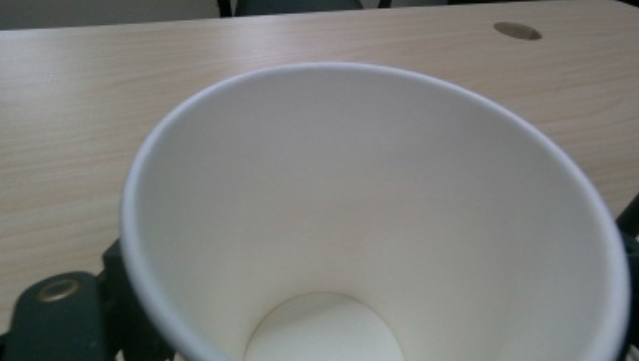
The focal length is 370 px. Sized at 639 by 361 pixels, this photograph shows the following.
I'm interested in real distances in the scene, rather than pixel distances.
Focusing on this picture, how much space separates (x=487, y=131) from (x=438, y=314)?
5.3 centimetres

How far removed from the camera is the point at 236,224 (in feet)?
0.311

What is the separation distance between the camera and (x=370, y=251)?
12.0cm

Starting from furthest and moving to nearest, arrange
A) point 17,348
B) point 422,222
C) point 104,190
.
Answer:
point 104,190
point 422,222
point 17,348

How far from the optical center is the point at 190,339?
1.80 inches

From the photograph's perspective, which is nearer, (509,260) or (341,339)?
(509,260)

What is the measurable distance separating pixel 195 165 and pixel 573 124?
266 mm

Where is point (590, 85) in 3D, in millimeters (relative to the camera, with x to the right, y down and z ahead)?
(222, -78, 298)

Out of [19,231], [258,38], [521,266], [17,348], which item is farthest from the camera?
[258,38]

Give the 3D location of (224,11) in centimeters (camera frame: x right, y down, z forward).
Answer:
(-24.7, -44.1, 94.3)

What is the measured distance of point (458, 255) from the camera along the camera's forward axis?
9.7 cm

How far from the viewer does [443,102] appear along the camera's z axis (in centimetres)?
9.2

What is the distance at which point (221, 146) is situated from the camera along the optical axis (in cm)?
8.4

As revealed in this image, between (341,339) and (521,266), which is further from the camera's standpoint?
(341,339)

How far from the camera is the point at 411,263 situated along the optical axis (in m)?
0.111

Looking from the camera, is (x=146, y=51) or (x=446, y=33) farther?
(x=446, y=33)

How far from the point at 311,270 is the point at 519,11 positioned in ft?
1.507

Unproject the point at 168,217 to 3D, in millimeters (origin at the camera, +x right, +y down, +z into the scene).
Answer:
(-29, 7, 71)

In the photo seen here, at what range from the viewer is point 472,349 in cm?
8.9

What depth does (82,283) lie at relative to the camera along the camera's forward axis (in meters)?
0.063

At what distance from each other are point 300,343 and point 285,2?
1119 mm

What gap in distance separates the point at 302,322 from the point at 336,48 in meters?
0.248

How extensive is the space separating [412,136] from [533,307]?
0.156 feet
